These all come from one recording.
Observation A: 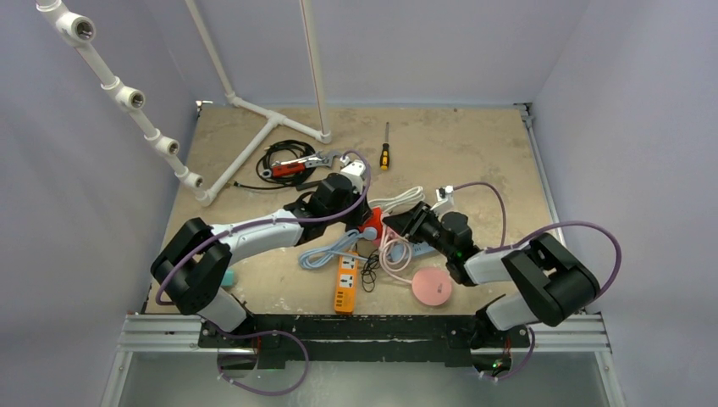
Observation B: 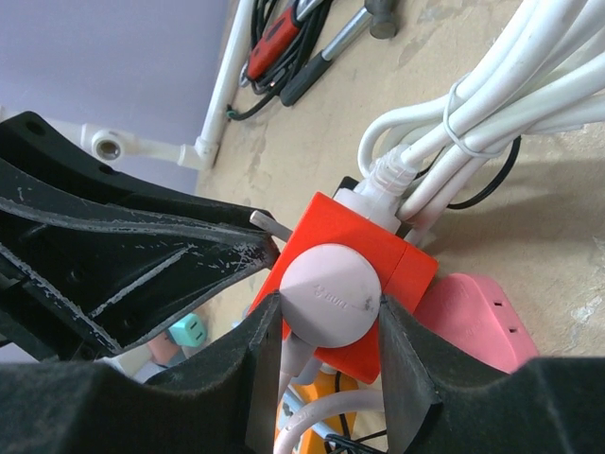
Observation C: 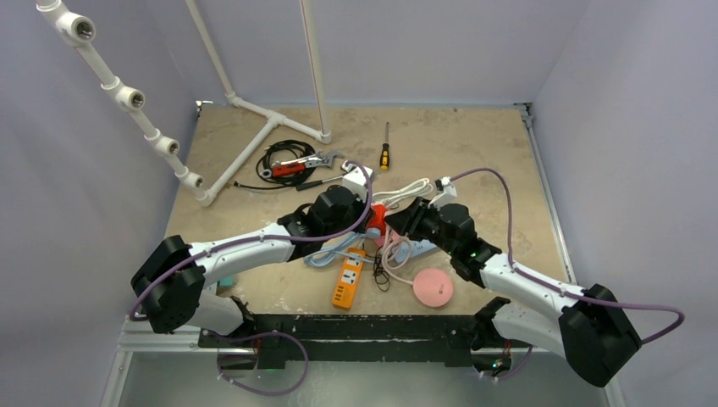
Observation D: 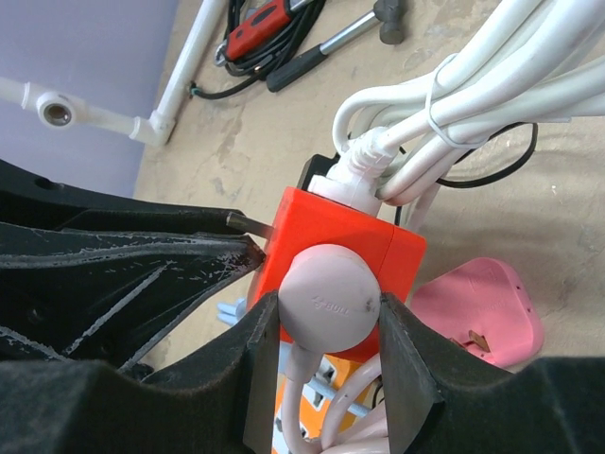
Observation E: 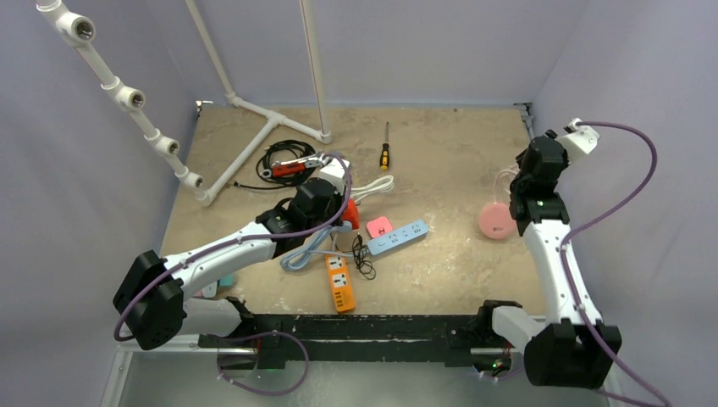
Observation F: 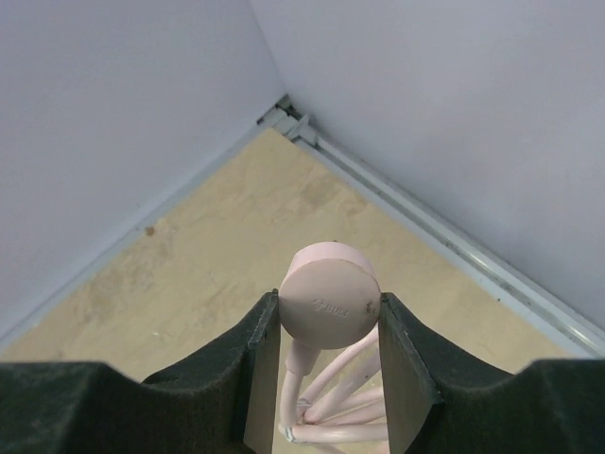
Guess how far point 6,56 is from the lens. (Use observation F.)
~41.4 cm
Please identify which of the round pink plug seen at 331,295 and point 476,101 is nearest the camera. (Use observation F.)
the round pink plug seen at 331,295
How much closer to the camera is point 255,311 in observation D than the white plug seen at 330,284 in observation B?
2.1 cm
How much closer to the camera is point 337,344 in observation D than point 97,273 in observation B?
3.8 cm
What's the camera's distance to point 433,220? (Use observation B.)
~16.9 cm
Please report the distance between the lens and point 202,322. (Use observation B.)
~58.0 cm
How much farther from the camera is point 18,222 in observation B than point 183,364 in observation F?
7.4 cm
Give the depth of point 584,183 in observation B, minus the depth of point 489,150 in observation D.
-8.9 cm
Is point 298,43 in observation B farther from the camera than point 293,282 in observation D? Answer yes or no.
yes
